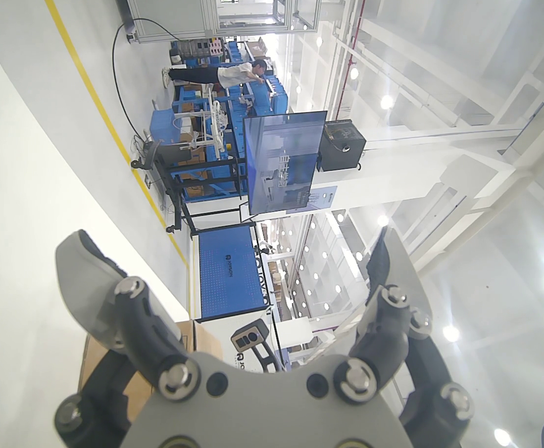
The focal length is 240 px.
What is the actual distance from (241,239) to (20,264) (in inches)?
145.34

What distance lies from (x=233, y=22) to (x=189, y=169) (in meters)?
1.80

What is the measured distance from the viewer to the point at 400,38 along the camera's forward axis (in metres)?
4.22

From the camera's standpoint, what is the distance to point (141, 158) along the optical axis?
7.118 ft

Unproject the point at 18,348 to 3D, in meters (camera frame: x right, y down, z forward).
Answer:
(-0.267, 0.131, 0.221)

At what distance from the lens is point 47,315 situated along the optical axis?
270mm

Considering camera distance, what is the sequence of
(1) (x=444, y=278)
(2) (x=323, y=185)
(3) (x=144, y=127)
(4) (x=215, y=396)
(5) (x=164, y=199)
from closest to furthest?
(4) (x=215, y=396) < (3) (x=144, y=127) < (5) (x=164, y=199) < (2) (x=323, y=185) < (1) (x=444, y=278)

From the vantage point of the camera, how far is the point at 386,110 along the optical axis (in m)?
4.67

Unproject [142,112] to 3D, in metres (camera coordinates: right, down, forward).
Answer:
(-1.399, -1.205, 2.453)

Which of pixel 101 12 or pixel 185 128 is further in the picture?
pixel 185 128

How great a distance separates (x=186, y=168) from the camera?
252.8 centimetres

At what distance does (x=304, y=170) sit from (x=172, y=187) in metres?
1.53

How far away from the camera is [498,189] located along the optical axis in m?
4.04

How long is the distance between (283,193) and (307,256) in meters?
4.26

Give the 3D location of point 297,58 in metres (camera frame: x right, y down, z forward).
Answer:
(0.617, -4.032, 5.538)

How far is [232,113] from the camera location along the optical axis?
3641 mm

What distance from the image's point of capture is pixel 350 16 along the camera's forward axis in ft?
14.82

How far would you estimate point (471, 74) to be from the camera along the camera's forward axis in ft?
12.44

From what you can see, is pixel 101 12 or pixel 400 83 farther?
pixel 400 83

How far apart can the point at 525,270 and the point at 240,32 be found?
5722 millimetres

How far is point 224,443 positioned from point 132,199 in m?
2.24

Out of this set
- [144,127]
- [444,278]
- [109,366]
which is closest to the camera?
[109,366]

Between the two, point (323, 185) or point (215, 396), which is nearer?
point (215, 396)
